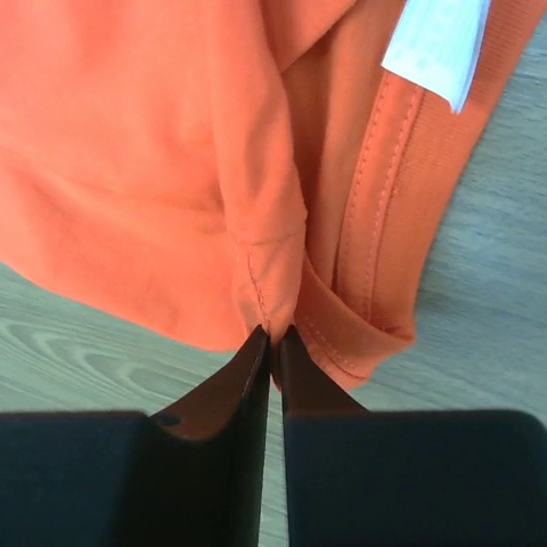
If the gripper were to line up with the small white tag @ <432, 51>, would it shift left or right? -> Right.
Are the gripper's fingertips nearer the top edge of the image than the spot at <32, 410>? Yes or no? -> Yes.
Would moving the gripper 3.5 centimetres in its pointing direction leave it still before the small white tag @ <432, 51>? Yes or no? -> No.
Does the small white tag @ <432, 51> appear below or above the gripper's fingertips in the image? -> Above.
